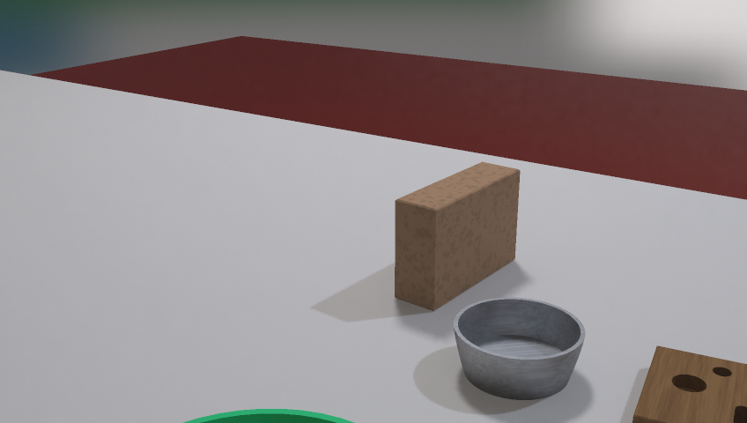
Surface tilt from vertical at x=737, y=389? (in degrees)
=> 90 degrees
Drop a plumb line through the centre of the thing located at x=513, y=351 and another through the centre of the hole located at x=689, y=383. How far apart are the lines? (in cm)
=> 7.2cm
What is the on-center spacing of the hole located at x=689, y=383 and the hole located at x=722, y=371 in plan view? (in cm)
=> 1.9cm
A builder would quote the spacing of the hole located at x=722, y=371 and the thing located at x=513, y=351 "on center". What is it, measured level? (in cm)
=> 8.5cm
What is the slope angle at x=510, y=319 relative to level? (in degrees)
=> 77 degrees
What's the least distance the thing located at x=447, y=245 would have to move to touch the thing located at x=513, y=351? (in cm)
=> 3.8cm
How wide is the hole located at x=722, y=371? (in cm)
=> 0.8cm
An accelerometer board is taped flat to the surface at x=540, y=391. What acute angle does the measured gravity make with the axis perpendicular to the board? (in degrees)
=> 75 degrees
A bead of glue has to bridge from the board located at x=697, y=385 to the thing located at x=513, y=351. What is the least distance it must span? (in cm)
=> 2.8cm
